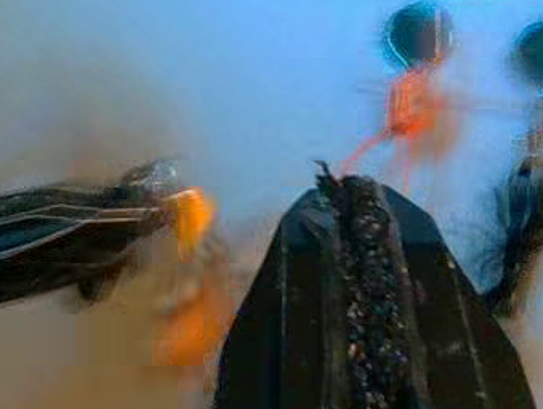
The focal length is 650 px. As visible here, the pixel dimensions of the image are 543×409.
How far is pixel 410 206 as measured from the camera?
101mm

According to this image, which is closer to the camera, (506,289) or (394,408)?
(394,408)

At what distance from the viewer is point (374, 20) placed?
191mm

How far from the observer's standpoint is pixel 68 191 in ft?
0.546

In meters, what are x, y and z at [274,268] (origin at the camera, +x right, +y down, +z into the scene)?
(0.000, 0.008, 0.087)

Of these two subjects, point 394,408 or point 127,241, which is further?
point 127,241

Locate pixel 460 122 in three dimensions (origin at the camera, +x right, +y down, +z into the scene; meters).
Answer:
(0.053, -0.023, 0.179)

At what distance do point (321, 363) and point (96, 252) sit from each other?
106 millimetres

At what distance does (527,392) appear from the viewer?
77mm

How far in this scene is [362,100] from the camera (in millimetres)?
195

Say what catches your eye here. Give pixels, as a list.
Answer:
- orange tag [188, 218]

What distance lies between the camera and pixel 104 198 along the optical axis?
169 mm

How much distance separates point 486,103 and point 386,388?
0.121 meters

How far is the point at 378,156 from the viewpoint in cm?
19.3

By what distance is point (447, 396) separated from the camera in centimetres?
7.2

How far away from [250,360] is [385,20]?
139 millimetres

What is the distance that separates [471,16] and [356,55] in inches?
1.44

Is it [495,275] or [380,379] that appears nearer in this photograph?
[380,379]
